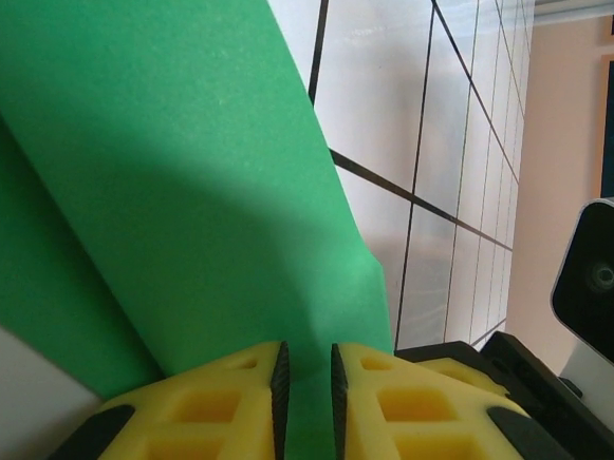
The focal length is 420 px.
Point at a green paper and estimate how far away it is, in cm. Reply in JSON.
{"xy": [140, 74], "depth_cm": 6.0}
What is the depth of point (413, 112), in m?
0.194
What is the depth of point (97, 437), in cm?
5.7
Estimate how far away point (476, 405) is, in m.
0.064
